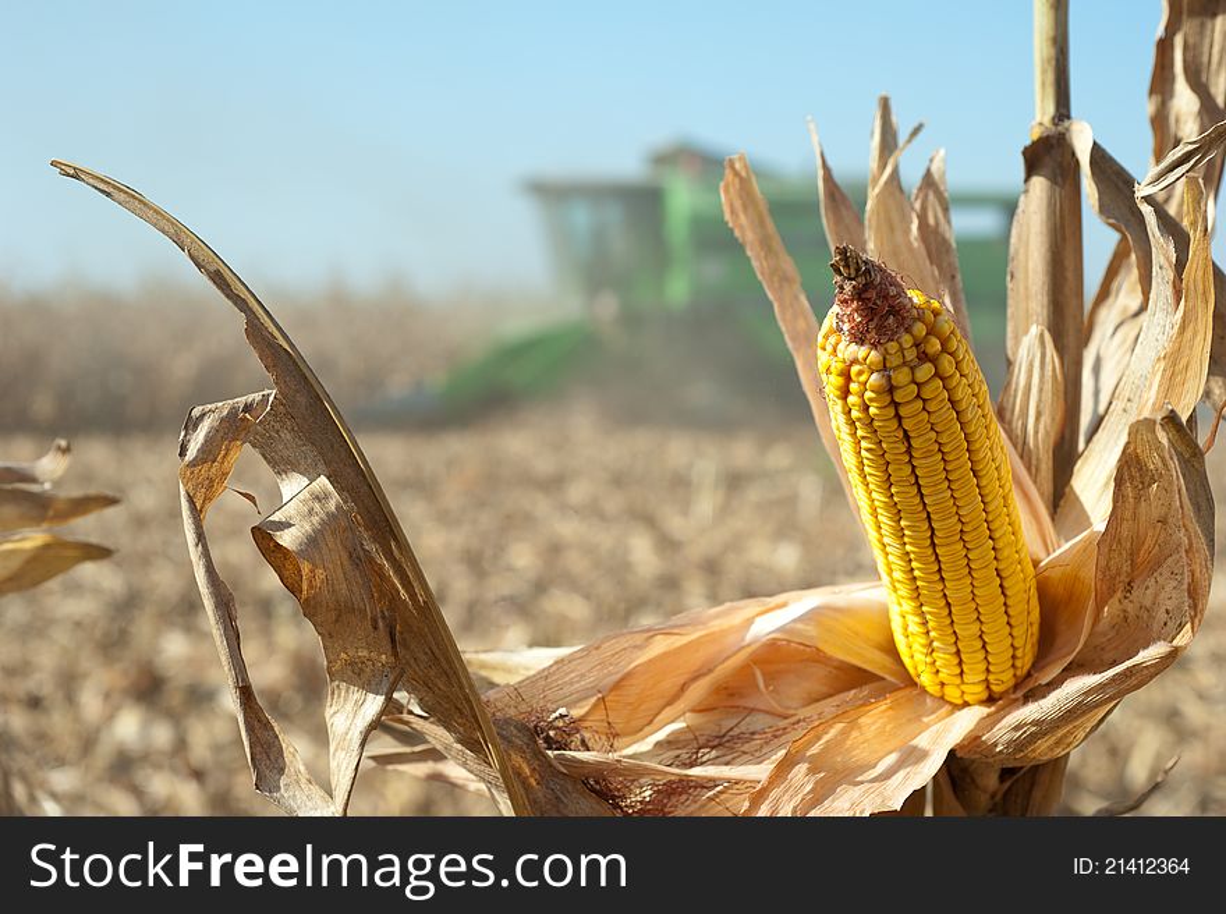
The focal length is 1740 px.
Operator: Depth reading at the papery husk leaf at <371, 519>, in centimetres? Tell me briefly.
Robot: Roughly 61.1 cm.
